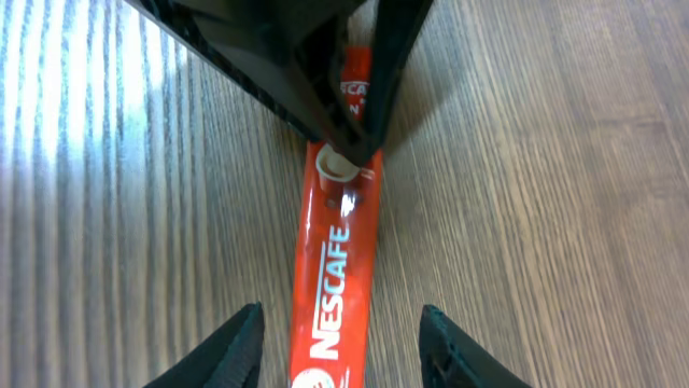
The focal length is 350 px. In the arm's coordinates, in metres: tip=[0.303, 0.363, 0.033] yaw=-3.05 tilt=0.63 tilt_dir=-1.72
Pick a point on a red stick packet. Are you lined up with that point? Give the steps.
Red stick packet: at (338, 226)
Spot straight below the gripper: (324, 304)
Gap right in the picture ~ 0.005 m
Gap up in the picture ~ 0.029 m
Picture right, in the arm's axes = (cos(yaw), sin(yaw)) = (cos(-3.05), sin(-3.05)) = (-0.996, -0.091)
Picture up, in the arm's axes = (-sin(yaw), cos(yaw)) = (0.091, -0.996)
Move = gap right * picture right + gap up * picture up = 0.005 * (-0.996, -0.091) + 0.029 * (0.091, -0.996) = (-0.002, -0.029) m
New position = tip + move = (0.303, 0.363) + (-0.002, -0.029) = (0.301, 0.334) m
Distance to move = sqrt((-0.002)**2 + (-0.029)**2) = 0.029 m
Lined up (within 0.02 m)? 0.029 >= 0.02, so no
